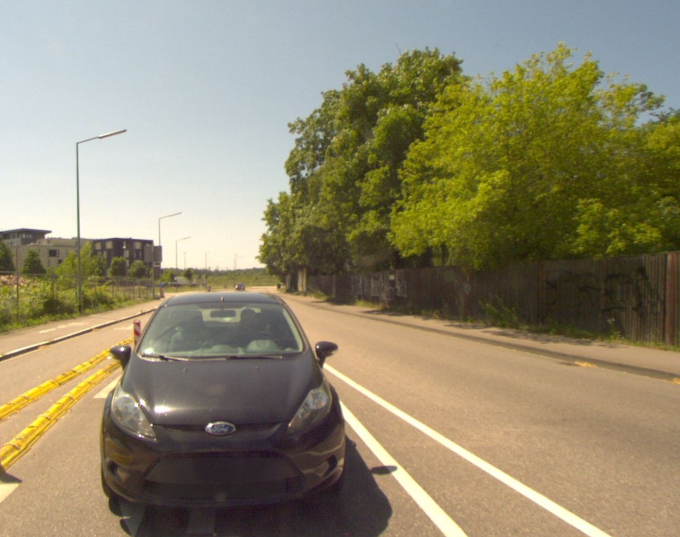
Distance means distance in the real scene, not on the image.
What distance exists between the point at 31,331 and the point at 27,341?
2.74 meters

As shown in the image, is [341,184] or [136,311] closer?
[341,184]

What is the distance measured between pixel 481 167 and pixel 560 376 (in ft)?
24.2

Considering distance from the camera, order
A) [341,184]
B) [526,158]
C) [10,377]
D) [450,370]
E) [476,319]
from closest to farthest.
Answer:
[10,377], [450,370], [526,158], [476,319], [341,184]

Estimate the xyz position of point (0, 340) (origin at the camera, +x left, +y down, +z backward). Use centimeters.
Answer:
(990, 209, -1312)

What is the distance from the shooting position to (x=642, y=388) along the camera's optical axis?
9.41 meters

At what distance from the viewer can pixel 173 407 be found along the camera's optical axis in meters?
3.18

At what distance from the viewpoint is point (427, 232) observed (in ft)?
58.7

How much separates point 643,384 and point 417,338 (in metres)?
6.84

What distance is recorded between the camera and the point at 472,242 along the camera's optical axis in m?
17.1

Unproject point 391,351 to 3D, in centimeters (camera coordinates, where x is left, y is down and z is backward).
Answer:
(-108, 202, -1288)

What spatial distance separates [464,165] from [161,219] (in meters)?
41.3

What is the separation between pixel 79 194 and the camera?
2239 centimetres

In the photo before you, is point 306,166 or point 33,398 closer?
point 33,398

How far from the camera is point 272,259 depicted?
67.7 meters

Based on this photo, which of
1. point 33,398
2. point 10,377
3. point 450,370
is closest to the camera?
point 33,398

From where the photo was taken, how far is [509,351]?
13.4 metres

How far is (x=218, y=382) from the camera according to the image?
3589 mm

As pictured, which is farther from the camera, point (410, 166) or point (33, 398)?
point (410, 166)

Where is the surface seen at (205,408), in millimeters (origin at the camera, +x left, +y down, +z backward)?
(847, 870, -3028)

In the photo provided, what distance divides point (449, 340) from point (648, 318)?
15.6 ft

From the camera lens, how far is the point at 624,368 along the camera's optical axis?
1060 cm

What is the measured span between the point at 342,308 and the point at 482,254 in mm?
13740
